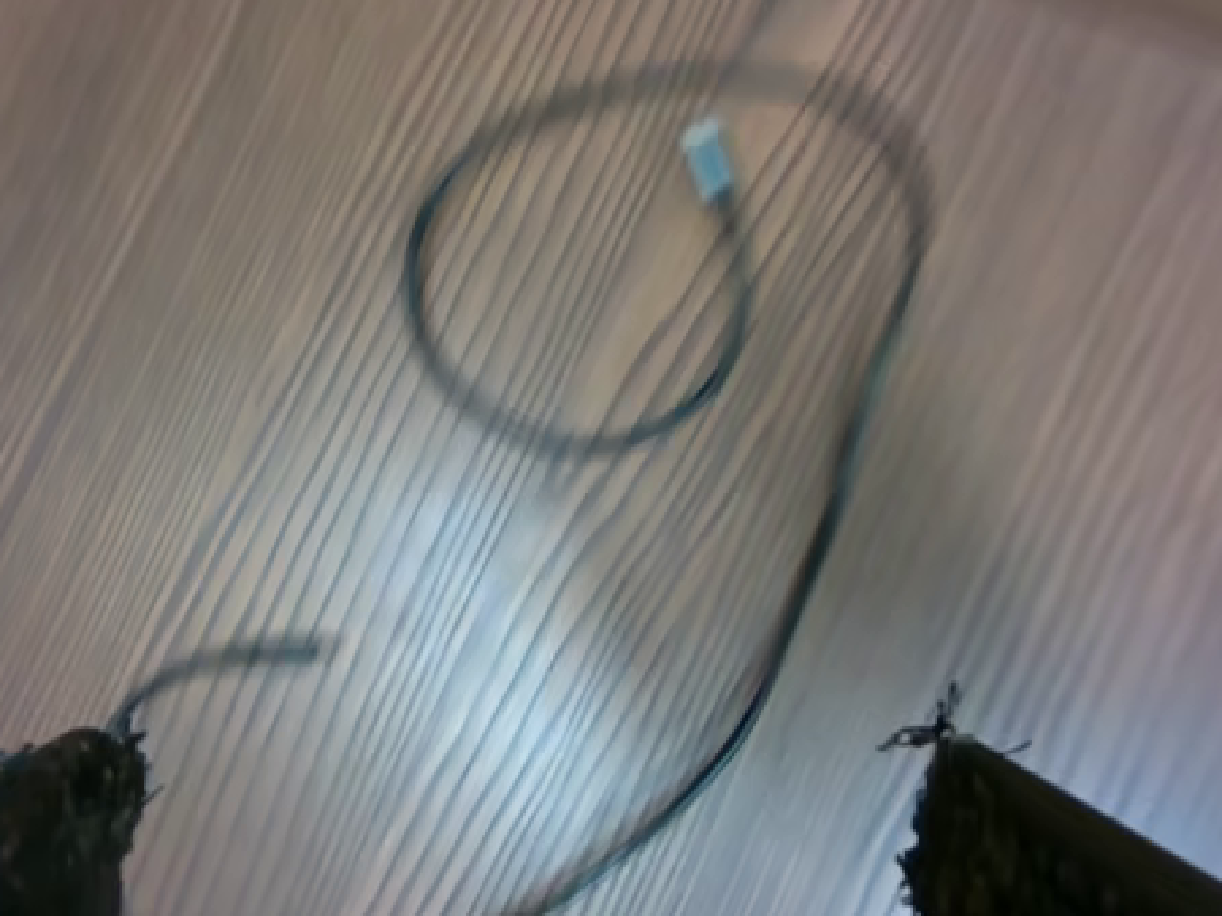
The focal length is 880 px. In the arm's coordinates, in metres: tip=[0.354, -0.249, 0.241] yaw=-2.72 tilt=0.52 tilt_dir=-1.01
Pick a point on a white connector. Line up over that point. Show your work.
White connector: at (703, 150)
Where the gripper would land: (589, 602)
Error right in the picture ≈ 0.045 m
Error up in the picture ≈ 0.177 m
Picture right, in the arm's axes = (cos(yaw), sin(yaw)) = (cos(-2.72), sin(-2.72)) = (-0.912, -0.409)
Picture up, in the arm's axes = (-sin(yaw), cos(yaw)) = (0.409, -0.912)
Move = error right × picture right + error up × picture up = 0.045 × (-0.912, -0.409) + 0.177 × (0.409, -0.912) = (0.031, -0.180) m
New position = tip + move = (0.354, -0.249) + (0.031, -0.180) = (0.385, -0.429) m
Distance to move = √(0.031² + (-0.180)²) = 0.183 m
Lined up before the move (within 0.02 m)? 0.183 ≥ 0.02, so no
